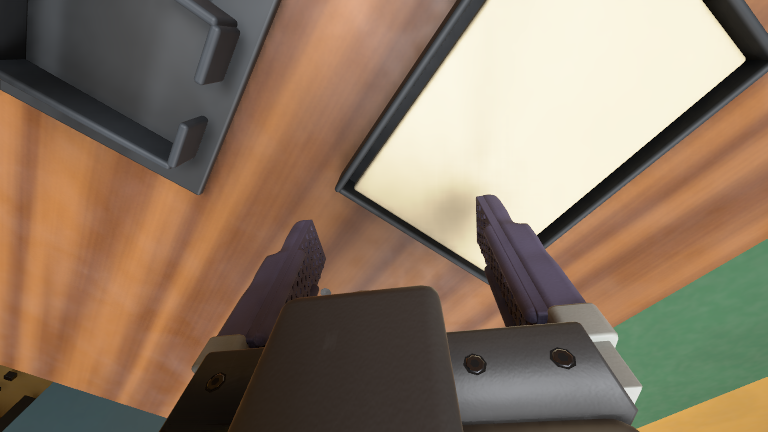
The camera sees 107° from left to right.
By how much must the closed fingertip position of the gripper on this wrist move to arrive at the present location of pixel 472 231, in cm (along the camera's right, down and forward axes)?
(5.1, 0.3, 3.0)

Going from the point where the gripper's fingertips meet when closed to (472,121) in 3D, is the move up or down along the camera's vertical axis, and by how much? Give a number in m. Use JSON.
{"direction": "up", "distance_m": 0.058}

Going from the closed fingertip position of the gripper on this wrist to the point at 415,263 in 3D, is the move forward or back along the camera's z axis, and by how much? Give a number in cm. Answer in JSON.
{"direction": "forward", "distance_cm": 7.4}

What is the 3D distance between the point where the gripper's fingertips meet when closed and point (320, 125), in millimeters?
81

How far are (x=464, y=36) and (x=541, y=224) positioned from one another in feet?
0.39

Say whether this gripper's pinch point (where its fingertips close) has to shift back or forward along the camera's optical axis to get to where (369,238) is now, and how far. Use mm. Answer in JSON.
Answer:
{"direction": "forward", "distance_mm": 63}

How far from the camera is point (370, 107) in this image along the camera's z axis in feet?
0.57

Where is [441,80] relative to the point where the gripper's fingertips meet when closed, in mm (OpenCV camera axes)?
(22, -75, -14)

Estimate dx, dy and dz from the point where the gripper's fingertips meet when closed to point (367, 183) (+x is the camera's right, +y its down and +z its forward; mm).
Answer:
(-16, -27, 16)

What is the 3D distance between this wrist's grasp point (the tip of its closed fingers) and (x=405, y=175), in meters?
0.03

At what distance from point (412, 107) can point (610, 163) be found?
11.6cm

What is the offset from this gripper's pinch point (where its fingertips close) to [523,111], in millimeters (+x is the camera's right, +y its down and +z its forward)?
(66, -62, -8)

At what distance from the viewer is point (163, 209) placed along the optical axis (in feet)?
0.70

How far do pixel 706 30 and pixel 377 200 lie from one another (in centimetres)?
17.3

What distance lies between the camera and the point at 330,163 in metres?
0.19

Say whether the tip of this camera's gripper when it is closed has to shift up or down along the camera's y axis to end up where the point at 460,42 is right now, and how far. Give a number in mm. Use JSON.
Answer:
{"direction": "up", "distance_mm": 89}

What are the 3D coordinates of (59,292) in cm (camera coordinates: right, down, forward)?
(-29.7, 7.0, 26.5)

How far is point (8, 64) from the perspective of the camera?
15.1 centimetres

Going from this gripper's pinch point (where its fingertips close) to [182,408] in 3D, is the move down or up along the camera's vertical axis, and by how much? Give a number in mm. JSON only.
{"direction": "down", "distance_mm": 36}

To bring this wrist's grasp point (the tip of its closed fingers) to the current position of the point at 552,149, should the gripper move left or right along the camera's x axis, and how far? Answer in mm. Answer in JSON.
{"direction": "right", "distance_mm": 87}
